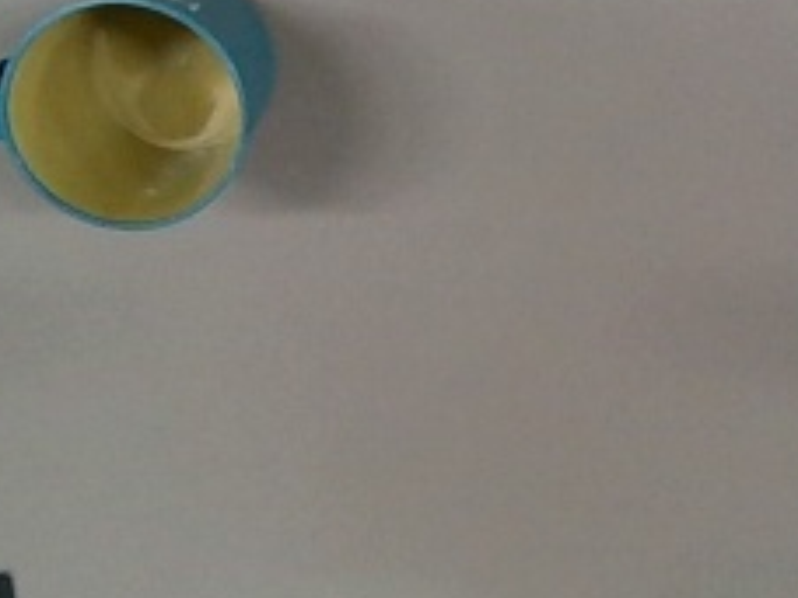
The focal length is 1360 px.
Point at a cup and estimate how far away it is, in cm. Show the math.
Location: (131, 96)
Opposite edges: (32, 185), (257, 7)
Apparent span = √((257 - 32)² + (185 - 7)²) = 287 px
True span ≈ 10.9 cm
Depth = focal length × true span / apparent span = 1360 × 10.9 / 287 = 51.7 cm
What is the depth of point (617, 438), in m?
0.588
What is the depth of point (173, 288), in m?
0.571
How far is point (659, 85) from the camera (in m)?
0.552
